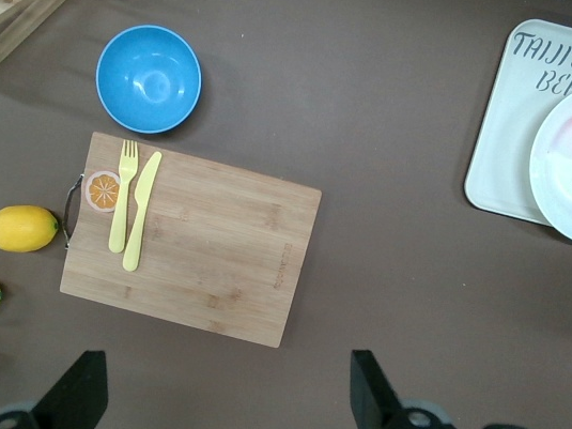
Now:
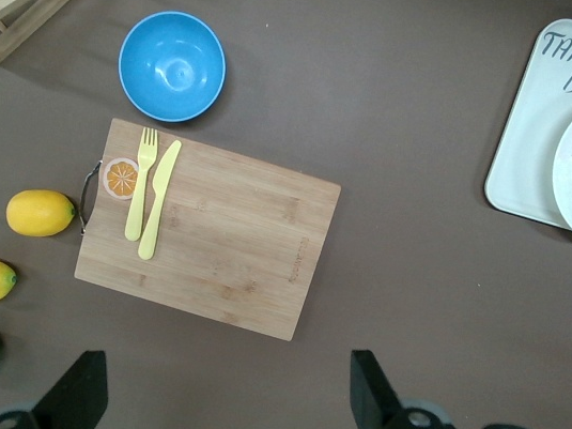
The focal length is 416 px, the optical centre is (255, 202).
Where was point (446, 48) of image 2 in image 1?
[419, 51]
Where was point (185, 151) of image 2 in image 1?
[166, 162]
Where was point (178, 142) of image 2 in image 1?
[158, 153]
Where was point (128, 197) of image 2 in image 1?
[111, 209]
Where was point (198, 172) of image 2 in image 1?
[179, 182]
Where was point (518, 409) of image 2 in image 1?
[509, 408]
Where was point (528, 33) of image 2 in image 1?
[499, 34]
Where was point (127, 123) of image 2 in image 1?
[107, 136]
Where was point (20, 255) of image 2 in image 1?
[5, 271]
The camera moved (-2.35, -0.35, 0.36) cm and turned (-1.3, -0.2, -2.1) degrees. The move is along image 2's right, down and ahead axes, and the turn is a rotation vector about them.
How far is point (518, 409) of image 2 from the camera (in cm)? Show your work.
In image 1: (509, 408)
Lens distortion: small
Corrected for the turn = (509, 408) rotated by (1.3, 0.2, 2.1) degrees = (501, 406)
Parallax in x = 501 - 518 = -17 px
Pixels from centre = 501 - 255 = 246 px
Depth = (focal length × move right - pixels from centre × move ahead) / parallax = (416 × (-2.35) - 246 × 0.36) / (-17) = (-977.6 - 88.56) / (-17) = -1066.16 / (-17) = 62.7 cm
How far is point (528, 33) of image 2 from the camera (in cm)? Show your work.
In image 1: (499, 34)
Lens distortion: small
Corrected for the turn = (499, 34) rotated by (1.3, 0.2, 2.1) degrees = (509, 32)
Parallax in x = 509 - 528 = -19 px
Pixels from centre = 509 - 255 = 254 px
Depth = (focal length × move right - pixels from centre × move ahead) / parallax = (416 × (-2.35) - 254 × 0.36) / (-19) = (-977.6 - 91.44) / (-19) = -1069.04 / (-19) = 56.3 cm
